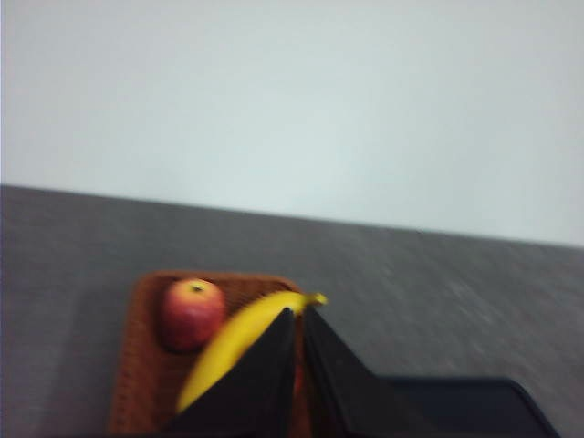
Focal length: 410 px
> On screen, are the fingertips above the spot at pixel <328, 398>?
Yes.
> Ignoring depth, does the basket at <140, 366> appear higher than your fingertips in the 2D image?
No.
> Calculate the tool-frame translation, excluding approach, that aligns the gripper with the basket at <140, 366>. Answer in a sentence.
The in-plane displacement from the gripper axis to the basket at <140, 366> amounts to 14.5 cm left and 18.8 cm down.
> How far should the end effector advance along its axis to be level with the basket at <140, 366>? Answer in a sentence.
Counting only the direction the gripper points, the basket at <140, 366> is ahead of the jaw tips by 20.4 cm.
